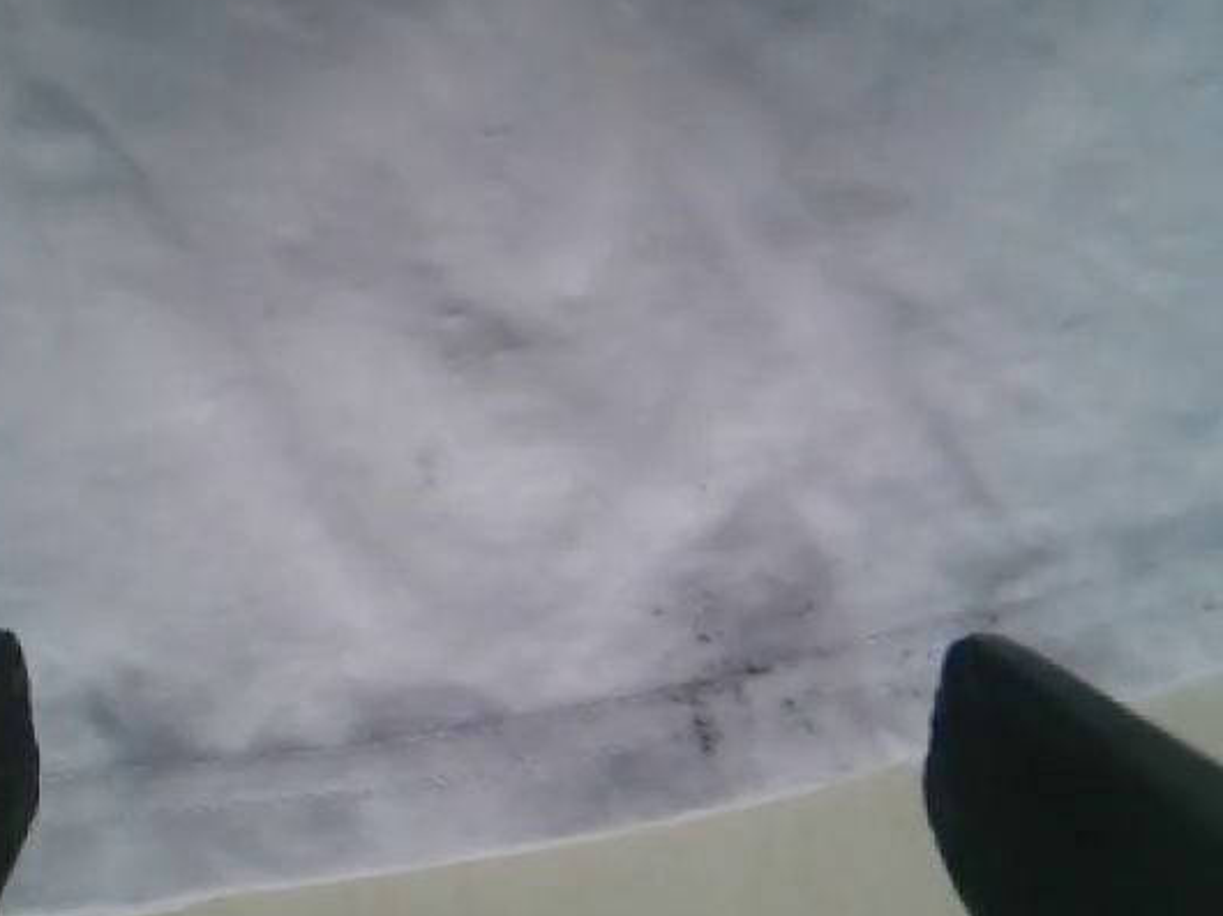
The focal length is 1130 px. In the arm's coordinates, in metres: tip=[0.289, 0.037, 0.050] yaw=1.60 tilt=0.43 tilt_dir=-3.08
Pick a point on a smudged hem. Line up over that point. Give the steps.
Smudged hem: pixel (437, 776)
Going straight down, the gripper lands at: (474, 622)
Offset right in the image ≈ -0.006 m
Offset up in the image ≈ -0.026 m
Image right, in the arm's axes = (cos(yaw), sin(yaw)) = (cos(1.60), sin(1.60)) = (-0.029, 1.000)
Image up, in the arm's axes = (-sin(yaw), cos(yaw)) = (-1.000, -0.029)
Move = offset right × image right + offset up × image up = -0.006 × (-0.029, 1.000) + (-0.026) × (-1.000, -0.029) = (0.026, -0.005) m
Goal = tip + move = (0.289, 0.037) + (0.026, -0.005) = (0.315, 0.032) m
Length of the move = √(0.026² + (-0.005)²) = 0.026 m
Lined up before moving (within 0.02 m)? 0.026 ≥ 0.02, so no
